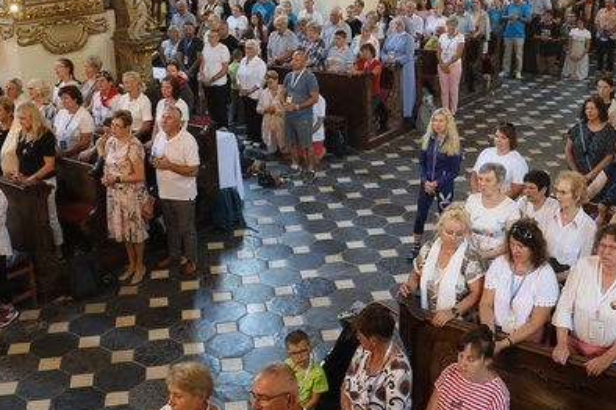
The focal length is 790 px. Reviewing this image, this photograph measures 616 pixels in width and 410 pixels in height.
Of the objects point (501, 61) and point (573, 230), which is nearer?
point (573, 230)

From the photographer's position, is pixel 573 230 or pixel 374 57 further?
pixel 374 57

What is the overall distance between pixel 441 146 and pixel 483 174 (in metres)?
1.62

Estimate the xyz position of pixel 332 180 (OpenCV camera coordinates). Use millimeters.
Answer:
(320, -325, 10376)

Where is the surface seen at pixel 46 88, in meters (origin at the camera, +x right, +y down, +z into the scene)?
(-2.90, -1.30, 8.75)

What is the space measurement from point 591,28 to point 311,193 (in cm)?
1009

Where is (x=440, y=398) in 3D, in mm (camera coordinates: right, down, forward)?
(684, 992, 4160)

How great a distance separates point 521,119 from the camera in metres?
12.9

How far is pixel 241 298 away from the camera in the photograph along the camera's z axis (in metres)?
7.54

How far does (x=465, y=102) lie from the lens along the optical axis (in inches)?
542

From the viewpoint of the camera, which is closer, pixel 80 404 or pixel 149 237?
pixel 80 404

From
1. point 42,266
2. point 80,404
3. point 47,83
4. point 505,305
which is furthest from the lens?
point 47,83

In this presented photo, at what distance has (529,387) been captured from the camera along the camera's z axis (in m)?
4.69

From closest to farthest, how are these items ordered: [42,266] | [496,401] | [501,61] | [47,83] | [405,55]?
[496,401], [42,266], [47,83], [405,55], [501,61]

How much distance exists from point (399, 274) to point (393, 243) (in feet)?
2.43

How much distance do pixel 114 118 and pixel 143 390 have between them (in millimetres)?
2462

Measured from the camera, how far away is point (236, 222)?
9.02 m

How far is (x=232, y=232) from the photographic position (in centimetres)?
894

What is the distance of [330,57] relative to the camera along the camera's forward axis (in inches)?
448

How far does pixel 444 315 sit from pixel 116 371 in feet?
9.74

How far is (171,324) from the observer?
23.4 ft

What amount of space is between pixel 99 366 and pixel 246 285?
173cm

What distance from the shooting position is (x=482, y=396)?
3999 mm
